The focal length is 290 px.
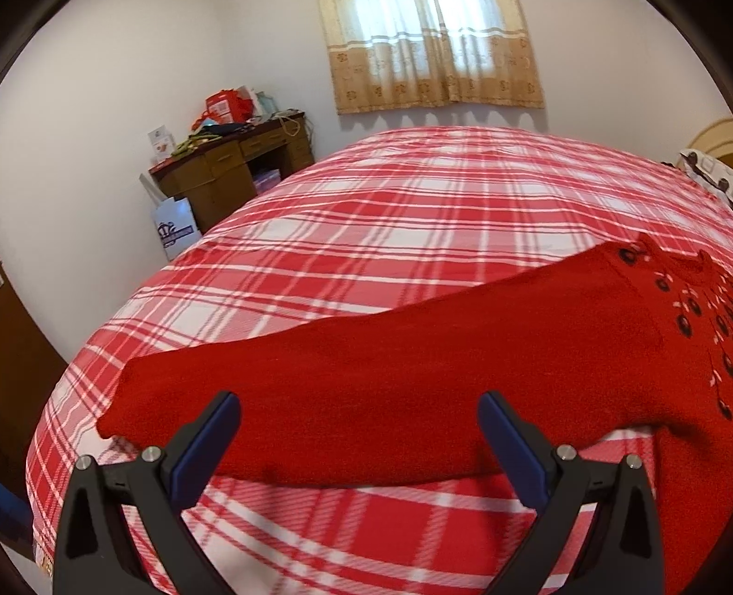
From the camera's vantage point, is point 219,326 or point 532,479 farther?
point 219,326

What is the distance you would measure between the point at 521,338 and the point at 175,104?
2.340 meters

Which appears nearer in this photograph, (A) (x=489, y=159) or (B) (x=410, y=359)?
(B) (x=410, y=359)

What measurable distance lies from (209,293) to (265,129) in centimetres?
183.3

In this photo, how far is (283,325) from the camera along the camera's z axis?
0.715 feet

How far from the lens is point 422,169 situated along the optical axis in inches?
19.30

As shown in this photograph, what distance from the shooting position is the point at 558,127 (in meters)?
1.372

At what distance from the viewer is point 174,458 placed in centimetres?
5.9

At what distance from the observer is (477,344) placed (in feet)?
0.550

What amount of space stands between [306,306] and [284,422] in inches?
4.32

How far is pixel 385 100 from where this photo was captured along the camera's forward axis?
1667 mm

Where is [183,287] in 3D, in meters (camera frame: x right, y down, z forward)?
(-0.219, -0.014, 0.290)

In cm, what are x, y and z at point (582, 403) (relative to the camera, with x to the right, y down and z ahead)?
(12.2, 5.7, 11.6)

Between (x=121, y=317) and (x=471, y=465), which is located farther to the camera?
(x=121, y=317)

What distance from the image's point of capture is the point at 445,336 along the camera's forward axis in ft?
0.587

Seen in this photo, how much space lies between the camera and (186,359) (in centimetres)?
19.2

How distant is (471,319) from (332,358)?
0.322ft

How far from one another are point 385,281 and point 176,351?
0.638 ft

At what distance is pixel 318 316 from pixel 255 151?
179.2cm

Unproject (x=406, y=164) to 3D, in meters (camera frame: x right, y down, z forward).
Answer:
(0.083, -0.270, 0.528)

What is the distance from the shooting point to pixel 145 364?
7.40 inches

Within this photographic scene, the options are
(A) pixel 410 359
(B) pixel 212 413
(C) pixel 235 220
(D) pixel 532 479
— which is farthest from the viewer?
(C) pixel 235 220

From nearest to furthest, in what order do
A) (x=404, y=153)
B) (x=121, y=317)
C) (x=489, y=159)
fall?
(x=121, y=317)
(x=489, y=159)
(x=404, y=153)
